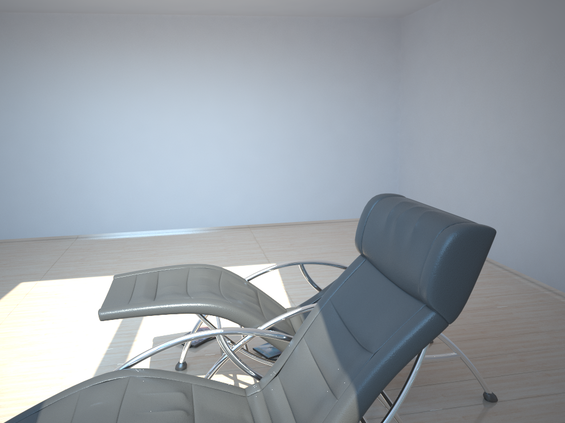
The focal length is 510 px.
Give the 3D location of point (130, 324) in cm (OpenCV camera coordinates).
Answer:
(-121, 89, 400)

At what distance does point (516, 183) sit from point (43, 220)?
19.2 feet

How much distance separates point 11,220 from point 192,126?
8.97 feet

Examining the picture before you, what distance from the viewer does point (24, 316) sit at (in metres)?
4.19

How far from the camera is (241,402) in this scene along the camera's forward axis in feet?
7.07

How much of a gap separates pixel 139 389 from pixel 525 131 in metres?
4.22

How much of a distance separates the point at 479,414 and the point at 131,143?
18.3 feet

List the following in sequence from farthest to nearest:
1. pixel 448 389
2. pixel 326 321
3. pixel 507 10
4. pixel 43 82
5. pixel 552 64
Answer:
pixel 43 82 → pixel 507 10 → pixel 552 64 → pixel 448 389 → pixel 326 321

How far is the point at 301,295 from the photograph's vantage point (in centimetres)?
457

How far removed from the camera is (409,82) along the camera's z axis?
716 centimetres

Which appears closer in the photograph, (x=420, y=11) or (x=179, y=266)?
(x=179, y=266)

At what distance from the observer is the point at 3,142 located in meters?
6.57

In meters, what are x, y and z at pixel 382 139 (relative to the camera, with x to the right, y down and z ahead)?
(1.49, -1.07, 7.53)

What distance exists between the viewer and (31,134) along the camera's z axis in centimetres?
662

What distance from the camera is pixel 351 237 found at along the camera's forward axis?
6.69 meters

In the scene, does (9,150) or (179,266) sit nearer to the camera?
(179,266)

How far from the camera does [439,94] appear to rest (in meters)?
6.33

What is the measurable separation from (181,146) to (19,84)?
2.17 m

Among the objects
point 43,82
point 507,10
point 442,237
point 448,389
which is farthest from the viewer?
point 43,82

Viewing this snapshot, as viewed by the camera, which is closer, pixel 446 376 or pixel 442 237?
pixel 442 237

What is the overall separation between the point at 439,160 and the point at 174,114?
3566 millimetres

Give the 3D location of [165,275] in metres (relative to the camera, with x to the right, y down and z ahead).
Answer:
(-0.68, 0.37, 2.93)

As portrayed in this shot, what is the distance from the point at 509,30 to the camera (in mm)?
4913
